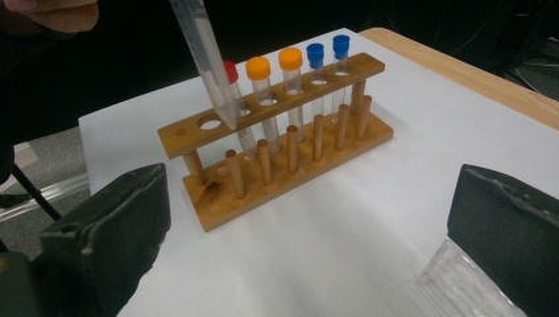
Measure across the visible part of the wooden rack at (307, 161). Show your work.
Actual size ≈ 22.6 cm
Edge pixels: (183, 179), (363, 91)
Size in pixels = √((363 − 183)² + (179 − 91)²) = 200 px
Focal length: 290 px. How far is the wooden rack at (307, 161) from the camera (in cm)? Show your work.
Depth = focal length × actual size / size in pixels = 290 × 22.6 / 200 = 32.8 cm
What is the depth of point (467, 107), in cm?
37.8
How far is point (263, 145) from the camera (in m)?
0.250
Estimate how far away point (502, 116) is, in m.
0.361
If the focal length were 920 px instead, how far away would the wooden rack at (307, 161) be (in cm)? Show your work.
Depth = focal length × actual size / size in pixels = 920 × 22.6 / 200 = 104.0 cm
